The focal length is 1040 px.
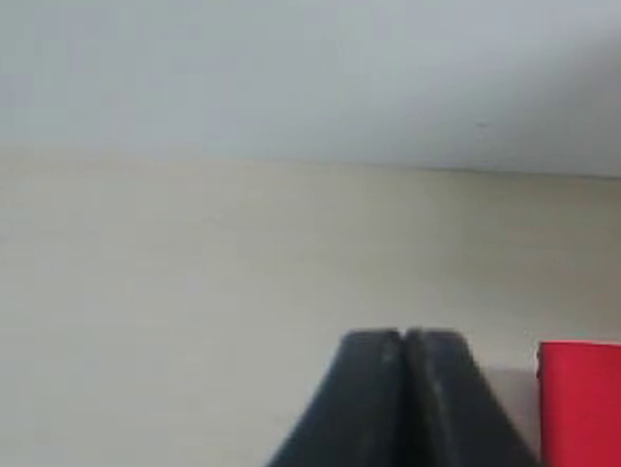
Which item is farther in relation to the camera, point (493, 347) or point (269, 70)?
point (269, 70)

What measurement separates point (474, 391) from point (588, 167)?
58.5cm

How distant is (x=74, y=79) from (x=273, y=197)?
0.512 ft

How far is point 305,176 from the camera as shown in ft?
2.197

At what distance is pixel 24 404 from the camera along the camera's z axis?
47.3 cm

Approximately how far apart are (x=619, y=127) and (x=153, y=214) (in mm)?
294

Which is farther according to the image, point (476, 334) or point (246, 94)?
point (246, 94)

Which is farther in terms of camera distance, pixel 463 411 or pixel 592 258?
pixel 592 258

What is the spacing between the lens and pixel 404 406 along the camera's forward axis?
0.099 meters

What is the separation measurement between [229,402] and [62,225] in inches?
7.89

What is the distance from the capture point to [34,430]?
1.505 ft

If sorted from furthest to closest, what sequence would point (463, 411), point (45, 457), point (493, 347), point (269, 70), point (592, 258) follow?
point (269, 70) > point (592, 258) > point (493, 347) > point (45, 457) > point (463, 411)

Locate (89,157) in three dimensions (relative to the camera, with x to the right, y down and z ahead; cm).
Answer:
(-14.5, -5.1, 70.3)

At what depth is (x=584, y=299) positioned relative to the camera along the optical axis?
1.746 feet

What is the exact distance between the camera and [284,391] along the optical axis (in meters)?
0.474

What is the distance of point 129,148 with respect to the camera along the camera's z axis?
2.317 feet

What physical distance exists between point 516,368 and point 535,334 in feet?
0.099

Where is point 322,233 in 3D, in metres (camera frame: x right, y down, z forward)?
(0.007, 0.000, 0.604)

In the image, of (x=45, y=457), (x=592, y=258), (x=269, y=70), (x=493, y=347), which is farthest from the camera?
(x=269, y=70)

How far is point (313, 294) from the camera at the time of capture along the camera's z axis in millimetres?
544

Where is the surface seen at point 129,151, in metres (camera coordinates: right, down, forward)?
(-0.120, -0.056, 0.707)

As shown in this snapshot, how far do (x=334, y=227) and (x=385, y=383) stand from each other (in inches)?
19.95

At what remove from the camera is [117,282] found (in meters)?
0.562
